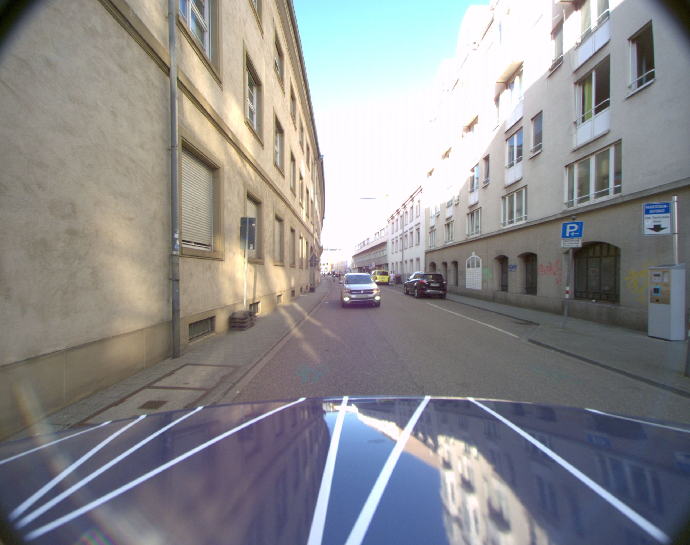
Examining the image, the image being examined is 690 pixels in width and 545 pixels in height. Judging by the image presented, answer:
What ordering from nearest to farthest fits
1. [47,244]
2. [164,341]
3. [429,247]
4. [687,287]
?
[47,244] < [164,341] < [687,287] < [429,247]

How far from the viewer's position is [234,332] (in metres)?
6.16

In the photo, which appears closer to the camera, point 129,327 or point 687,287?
point 129,327

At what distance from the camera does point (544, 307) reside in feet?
30.1

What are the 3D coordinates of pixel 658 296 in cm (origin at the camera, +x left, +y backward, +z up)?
(-765, -594, -53)

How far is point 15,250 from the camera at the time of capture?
2.29 metres

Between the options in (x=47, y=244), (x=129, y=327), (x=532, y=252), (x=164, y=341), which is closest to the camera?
(x=47, y=244)

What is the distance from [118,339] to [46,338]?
828 millimetres

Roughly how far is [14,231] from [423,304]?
515 inches

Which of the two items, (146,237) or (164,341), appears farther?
(164,341)

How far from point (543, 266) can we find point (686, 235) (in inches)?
156

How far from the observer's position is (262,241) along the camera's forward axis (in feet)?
28.8

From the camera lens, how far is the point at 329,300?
48.3ft

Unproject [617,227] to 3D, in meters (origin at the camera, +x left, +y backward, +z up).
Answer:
(-7.53, -6.73, 1.32)

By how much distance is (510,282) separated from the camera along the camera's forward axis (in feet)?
36.6

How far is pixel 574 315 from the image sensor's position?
7972 millimetres

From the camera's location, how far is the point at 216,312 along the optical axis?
5769 millimetres

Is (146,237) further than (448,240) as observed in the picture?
No

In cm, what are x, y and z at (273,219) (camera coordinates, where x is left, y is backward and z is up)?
(302, -1006, 230)

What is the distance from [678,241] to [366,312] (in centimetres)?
851

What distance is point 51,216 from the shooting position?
258 centimetres

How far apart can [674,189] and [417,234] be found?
20297 mm

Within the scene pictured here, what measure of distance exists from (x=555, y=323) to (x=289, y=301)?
11.0 metres
